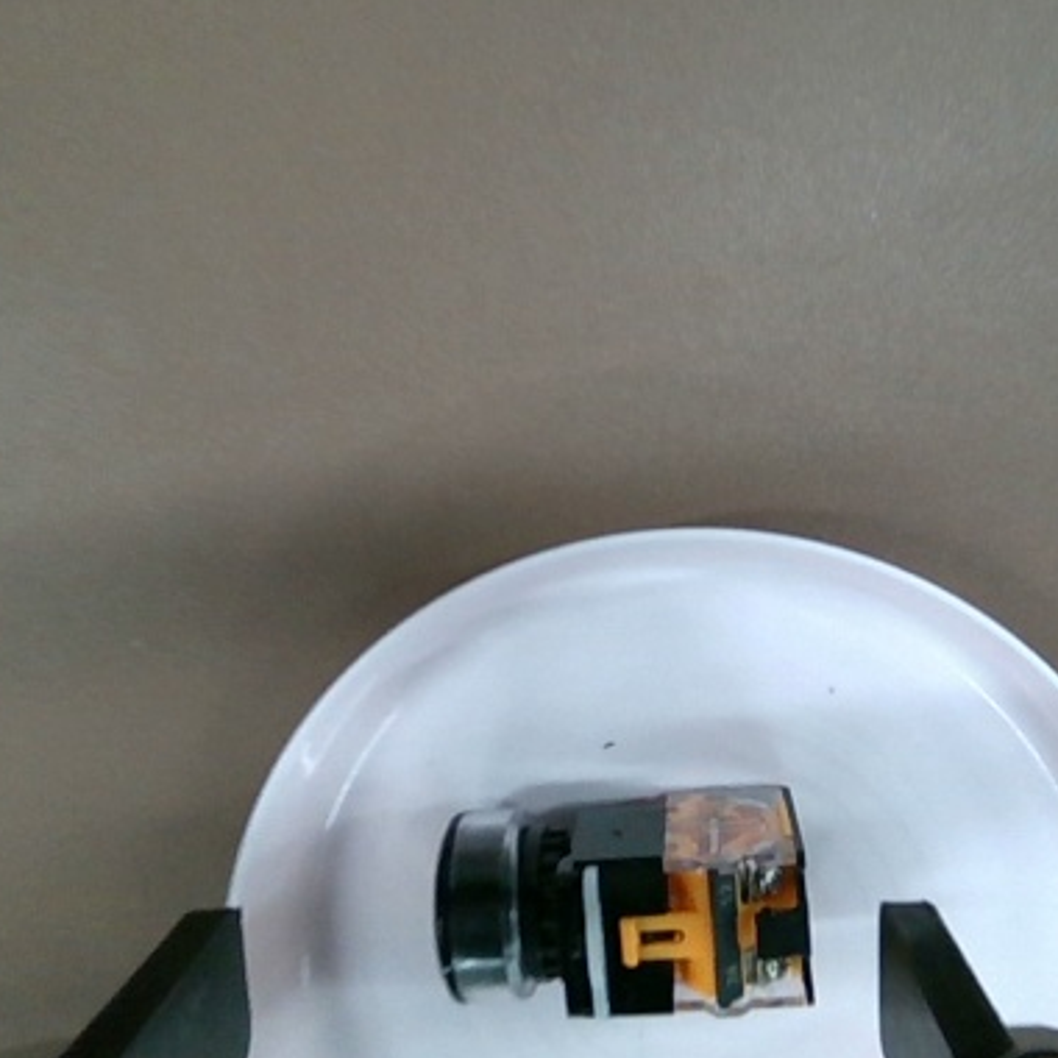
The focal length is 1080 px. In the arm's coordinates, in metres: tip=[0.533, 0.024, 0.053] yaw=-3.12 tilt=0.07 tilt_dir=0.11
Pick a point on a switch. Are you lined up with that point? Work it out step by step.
Switch: at (627, 897)
Spot straight below the gripper: (581, 845)
Error right in the picture ≈ 0.008 m
Error up in the picture ≈ -0.008 m
Picture right, in the arm's axes = (cos(yaw), sin(yaw)) = (cos(-3.12), sin(-3.12)) = (-1.000, -0.022)
Picture up, in the arm's axes = (-sin(yaw), cos(yaw)) = (0.022, -1.000)
Move = error right · picture right + error up · picture up = 0.008 · (-1.000, -0.022) + (-0.008) · (0.022, -1.000) = (-0.008, 0.008) m
Goal = tip + move = (0.533, 0.024) + (-0.008, 0.008) = (0.525, 0.032) m
Length of the move = √((-0.008)² + 0.008²) = 0.011 m
Lined up (within 0.02 m)? 0.011 < 0.02, so yes
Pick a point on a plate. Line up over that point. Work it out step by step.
Plate: at (847, 700)
Spot straight below the gripper: (581, 845)
Error right in the picture ≈ 0.050 m
Error up in the picture ≈ 0.020 m
Picture right, in the arm's axes = (cos(yaw), sin(yaw)) = (cos(-3.12), sin(-3.12)) = (-1.000, -0.022)
Picture up, in the arm's axes = (-sin(yaw), cos(yaw)) = (0.022, -1.000)
Move = error right · picture right + error up · picture up = 0.050 · (-1.000, -0.022) + 0.020 · (0.022, -1.000) = (-0.050, -0.021) m
Goal = tip + move = (0.533, 0.024) + (-0.050, -0.021) = (0.483, 0.003) m
Length of the move = √((-0.050)² + (-0.021)²) = 0.054 m
Already lined up (within 0.02 m)? 0.054 ≥ 0.02, so no
